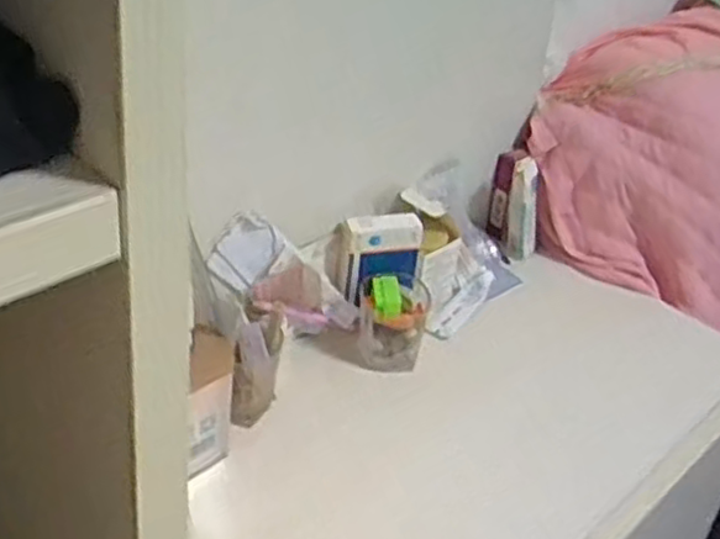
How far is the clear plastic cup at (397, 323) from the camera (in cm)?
74.2
